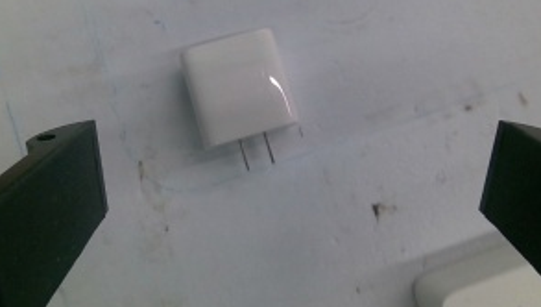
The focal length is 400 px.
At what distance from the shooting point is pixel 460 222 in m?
0.221

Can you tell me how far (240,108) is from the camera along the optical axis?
0.188 m

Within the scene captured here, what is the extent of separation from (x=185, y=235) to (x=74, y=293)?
2.47 inches

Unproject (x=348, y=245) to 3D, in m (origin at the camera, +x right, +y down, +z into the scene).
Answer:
(0.041, 0.048, 0.216)

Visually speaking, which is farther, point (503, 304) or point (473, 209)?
point (473, 209)

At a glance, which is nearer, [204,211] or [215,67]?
[215,67]

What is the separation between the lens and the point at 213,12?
215 millimetres

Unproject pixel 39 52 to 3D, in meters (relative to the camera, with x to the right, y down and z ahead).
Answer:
(-0.124, -0.054, 0.207)

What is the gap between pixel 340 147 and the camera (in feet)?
0.713

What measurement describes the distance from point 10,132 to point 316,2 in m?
0.179

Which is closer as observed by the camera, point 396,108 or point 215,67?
point 215,67

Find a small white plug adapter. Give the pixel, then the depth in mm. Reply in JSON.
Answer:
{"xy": [239, 98], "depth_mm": 188}

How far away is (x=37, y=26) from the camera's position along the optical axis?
0.207 m

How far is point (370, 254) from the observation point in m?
0.216

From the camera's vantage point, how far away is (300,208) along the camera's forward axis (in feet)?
0.704

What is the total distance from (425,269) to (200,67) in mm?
157

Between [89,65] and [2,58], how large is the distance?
0.152ft

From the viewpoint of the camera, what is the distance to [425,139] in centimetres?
22.1
